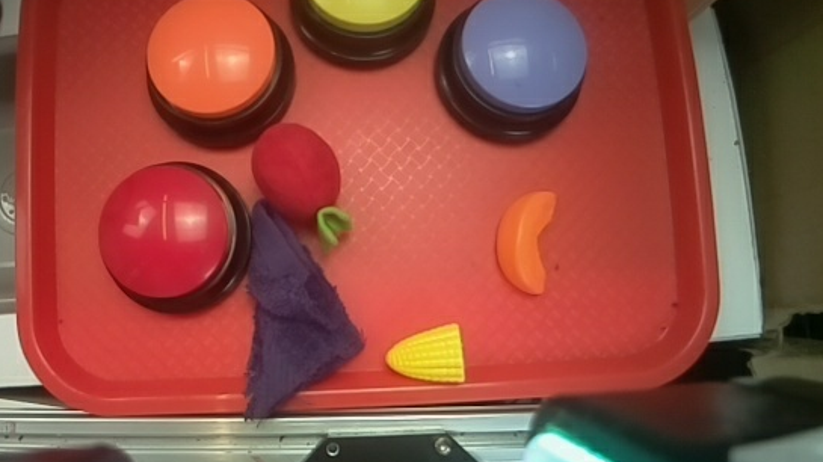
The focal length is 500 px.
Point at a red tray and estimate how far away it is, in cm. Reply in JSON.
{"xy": [639, 231], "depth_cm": 30.0}
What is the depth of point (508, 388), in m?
0.282
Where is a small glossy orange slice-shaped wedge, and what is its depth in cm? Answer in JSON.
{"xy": [527, 243], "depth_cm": 28.3}
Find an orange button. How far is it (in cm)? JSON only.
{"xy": [212, 58], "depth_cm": 26.3}
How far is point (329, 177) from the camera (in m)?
0.263
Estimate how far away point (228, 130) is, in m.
0.281
